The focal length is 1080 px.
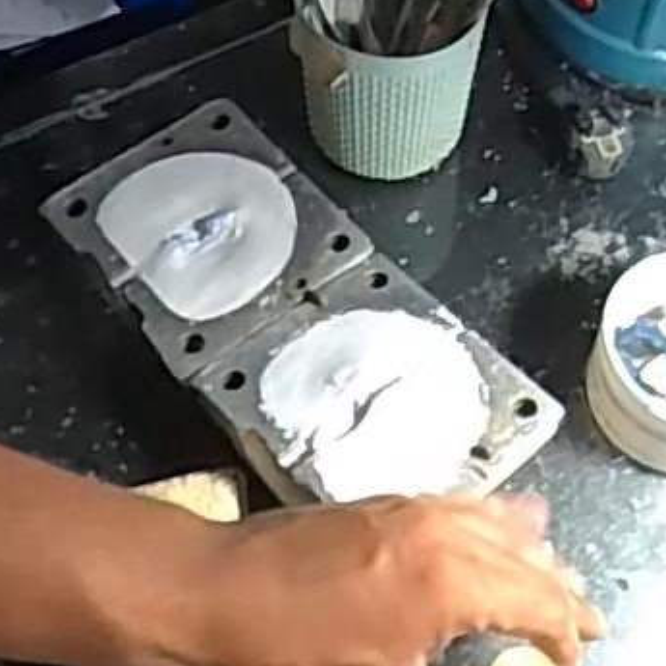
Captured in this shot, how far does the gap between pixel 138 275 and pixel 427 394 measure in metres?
0.154

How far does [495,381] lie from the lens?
495 millimetres

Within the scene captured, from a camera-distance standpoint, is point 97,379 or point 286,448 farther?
point 97,379

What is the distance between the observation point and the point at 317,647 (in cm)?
36.1

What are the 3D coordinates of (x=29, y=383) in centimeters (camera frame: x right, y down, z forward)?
(-14.8, 2.3, 55.2)

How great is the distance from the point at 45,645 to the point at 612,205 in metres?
0.380

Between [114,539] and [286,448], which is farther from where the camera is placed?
[286,448]

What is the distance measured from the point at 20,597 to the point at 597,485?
0.280 meters

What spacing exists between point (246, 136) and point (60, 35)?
0.186 metres

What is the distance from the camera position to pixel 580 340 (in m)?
0.551

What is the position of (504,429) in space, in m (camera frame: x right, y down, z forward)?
(0.077, 0.043, 0.481)

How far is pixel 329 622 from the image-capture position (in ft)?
1.182

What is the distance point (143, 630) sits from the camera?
360 millimetres

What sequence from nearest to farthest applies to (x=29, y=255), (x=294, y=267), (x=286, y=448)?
(x=286, y=448)
(x=294, y=267)
(x=29, y=255)

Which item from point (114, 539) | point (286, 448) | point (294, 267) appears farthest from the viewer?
point (294, 267)

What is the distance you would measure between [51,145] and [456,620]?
0.384 meters

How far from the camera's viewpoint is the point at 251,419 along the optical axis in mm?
489

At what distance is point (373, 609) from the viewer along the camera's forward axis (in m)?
0.359

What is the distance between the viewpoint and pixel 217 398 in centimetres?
49.8

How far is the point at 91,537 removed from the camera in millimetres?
359

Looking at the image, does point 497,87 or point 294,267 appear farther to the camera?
point 497,87

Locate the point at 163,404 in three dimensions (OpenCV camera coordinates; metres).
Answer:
(-0.082, 0.034, 0.542)

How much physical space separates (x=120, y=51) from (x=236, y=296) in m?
0.213
